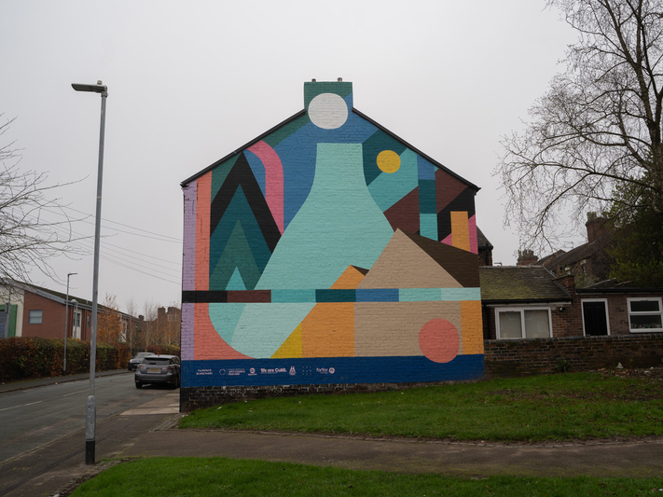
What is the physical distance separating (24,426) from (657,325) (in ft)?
74.9

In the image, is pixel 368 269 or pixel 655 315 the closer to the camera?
pixel 368 269

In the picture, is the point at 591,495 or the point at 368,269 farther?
the point at 368,269

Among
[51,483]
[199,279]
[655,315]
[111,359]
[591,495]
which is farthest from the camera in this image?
[111,359]

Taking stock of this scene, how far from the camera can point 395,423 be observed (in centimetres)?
1149

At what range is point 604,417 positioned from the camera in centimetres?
1087

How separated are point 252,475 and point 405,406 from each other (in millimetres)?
6840

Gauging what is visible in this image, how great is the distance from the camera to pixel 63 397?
22.4 m

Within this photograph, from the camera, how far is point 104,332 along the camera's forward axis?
192 feet

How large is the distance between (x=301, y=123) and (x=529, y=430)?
40.2 feet

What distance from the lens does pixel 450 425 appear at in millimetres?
10854

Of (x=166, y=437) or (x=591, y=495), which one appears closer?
(x=591, y=495)

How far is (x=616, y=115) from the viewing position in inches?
628

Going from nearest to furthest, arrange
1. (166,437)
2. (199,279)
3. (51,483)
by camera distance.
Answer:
(51,483) → (166,437) → (199,279)

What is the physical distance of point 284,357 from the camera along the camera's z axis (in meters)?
16.4

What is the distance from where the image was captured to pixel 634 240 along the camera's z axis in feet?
97.6

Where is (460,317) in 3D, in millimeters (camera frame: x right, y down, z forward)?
(4286, 2295, 17060)

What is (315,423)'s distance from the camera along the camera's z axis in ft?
39.4

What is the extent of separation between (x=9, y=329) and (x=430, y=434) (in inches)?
2006

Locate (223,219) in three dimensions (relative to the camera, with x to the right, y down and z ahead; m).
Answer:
(-3.58, -0.96, 17.04)

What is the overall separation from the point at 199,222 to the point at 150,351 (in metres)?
45.0

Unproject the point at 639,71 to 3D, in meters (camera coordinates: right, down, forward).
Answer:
(9.56, -5.51, 15.85)

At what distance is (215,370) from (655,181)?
1486cm
